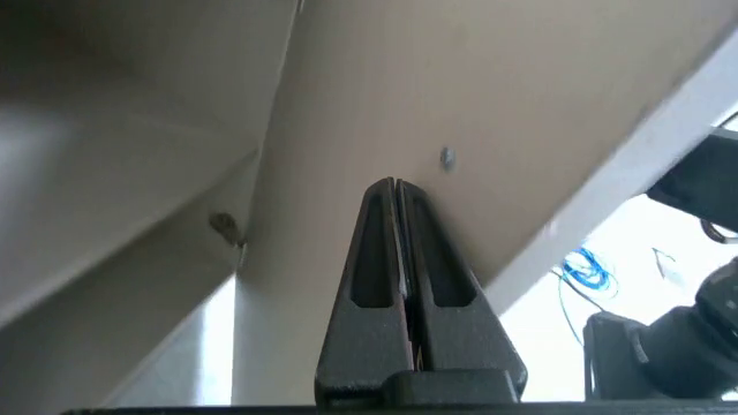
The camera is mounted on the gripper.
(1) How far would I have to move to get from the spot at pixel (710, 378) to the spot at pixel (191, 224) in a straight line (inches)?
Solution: about 27.0 inches
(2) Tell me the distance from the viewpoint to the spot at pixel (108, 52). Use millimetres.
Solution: about 488 millimetres
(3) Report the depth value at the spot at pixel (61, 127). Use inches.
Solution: about 15.4 inches
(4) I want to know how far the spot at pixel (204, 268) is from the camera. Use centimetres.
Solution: about 62.9 centimetres
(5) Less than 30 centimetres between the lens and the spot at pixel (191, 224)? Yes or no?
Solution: no
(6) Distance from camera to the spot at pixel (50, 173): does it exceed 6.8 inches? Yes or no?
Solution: yes
